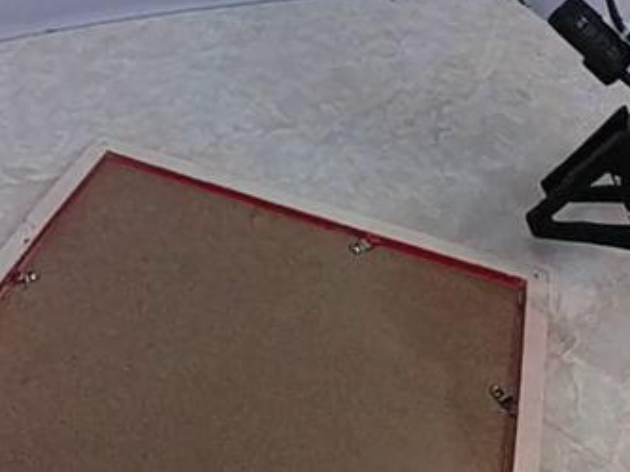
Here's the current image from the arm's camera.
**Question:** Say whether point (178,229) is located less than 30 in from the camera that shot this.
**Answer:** yes

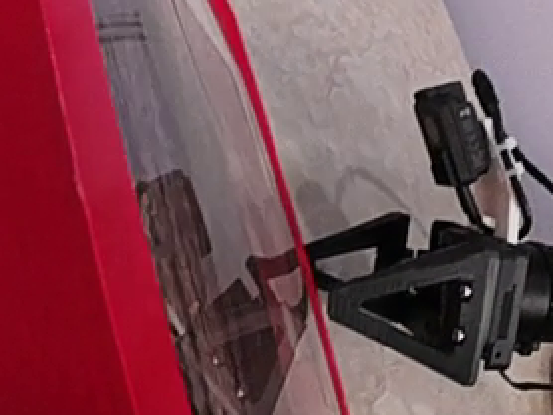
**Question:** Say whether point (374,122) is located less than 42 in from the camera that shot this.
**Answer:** yes

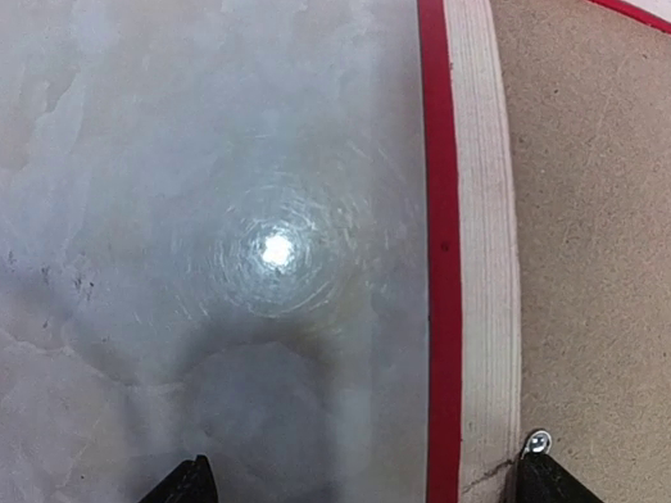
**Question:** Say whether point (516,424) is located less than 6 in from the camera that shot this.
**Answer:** yes

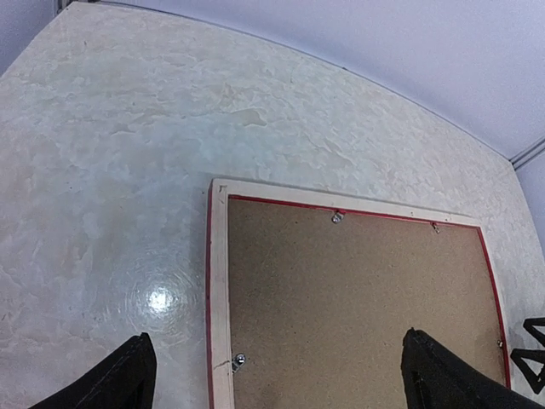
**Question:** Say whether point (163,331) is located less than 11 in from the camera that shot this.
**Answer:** yes

